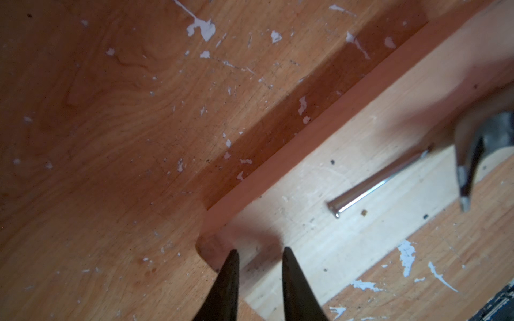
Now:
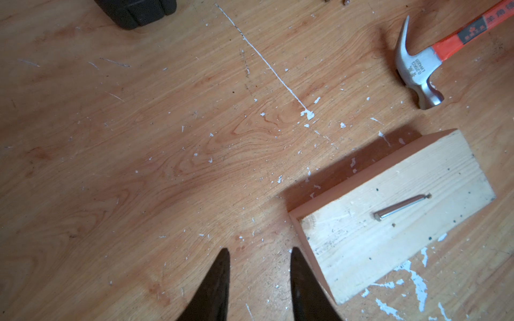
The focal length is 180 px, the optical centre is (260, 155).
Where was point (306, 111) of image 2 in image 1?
[198, 24]
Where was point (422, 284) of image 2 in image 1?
[410, 248]
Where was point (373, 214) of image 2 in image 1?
[326, 206]
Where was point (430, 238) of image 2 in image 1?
[426, 216]
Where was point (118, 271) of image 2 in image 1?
out of view
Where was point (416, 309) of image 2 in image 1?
[399, 276]
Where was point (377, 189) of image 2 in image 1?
[331, 162]
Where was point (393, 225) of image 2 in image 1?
[364, 212]
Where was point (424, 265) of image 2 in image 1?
hidden
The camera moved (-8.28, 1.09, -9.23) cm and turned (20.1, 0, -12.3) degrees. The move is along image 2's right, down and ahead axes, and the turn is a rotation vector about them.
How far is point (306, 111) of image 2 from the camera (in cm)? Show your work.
Match in image 1: (198, 24)
Lens distortion: small, but non-square pixels can throw off triangulation
Depth ≈ 22.3 cm
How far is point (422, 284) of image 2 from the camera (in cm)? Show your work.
Match in image 1: (410, 248)
Lens distortion: small, but non-square pixels can throw off triangulation
Depth ≈ 21.0 cm
